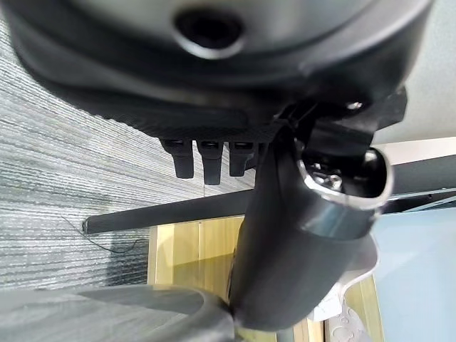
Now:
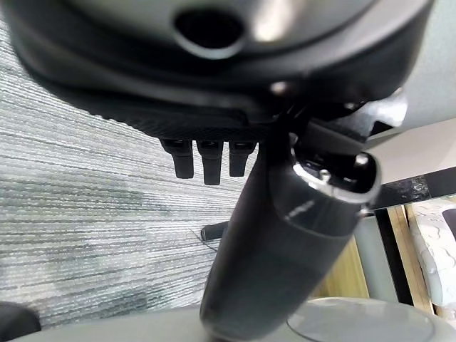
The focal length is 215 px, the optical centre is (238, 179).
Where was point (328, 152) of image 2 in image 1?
on the gripper
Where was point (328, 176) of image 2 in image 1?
on the gripper
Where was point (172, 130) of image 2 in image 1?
on the gripper
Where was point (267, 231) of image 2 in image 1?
on the gripper
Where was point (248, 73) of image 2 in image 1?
on the gripper
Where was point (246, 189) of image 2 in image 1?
on the gripper
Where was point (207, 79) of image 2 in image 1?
on the gripper
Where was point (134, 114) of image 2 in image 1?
on the gripper
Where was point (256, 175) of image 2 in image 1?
on the gripper
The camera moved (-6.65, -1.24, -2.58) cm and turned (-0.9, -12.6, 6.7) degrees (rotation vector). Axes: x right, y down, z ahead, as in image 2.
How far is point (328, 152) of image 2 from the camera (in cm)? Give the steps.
Match in image 1: it moves with the camera, so can't triangulate
Estimated depth ≈ 6.2 cm
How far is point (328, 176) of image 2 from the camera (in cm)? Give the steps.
Match in image 1: it moves with the camera, so can't triangulate
Estimated depth ≈ 5.7 cm
